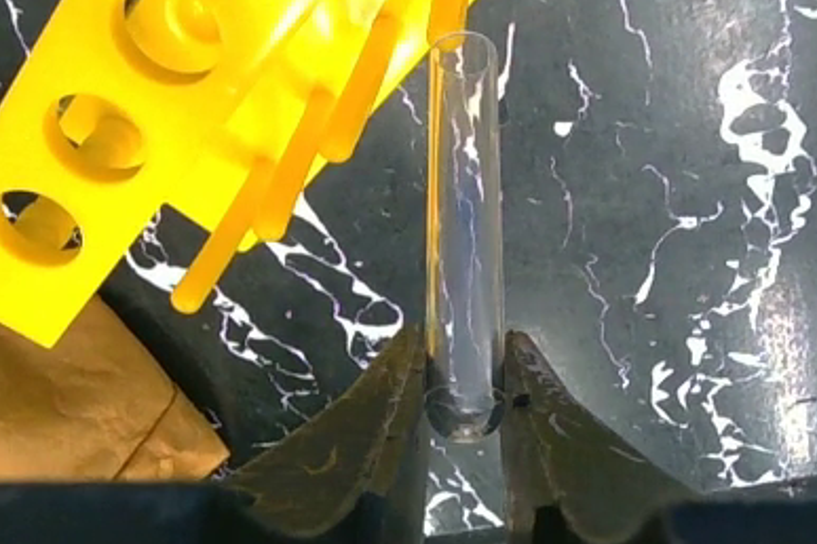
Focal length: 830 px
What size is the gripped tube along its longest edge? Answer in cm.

7.4 centimetres

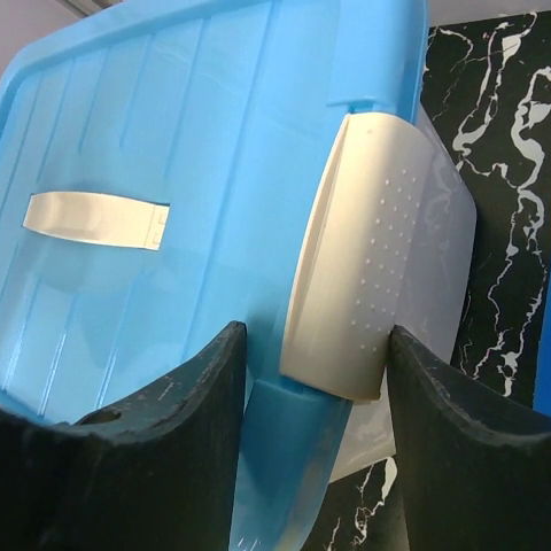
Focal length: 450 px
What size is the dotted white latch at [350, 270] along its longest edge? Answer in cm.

8.3 centimetres

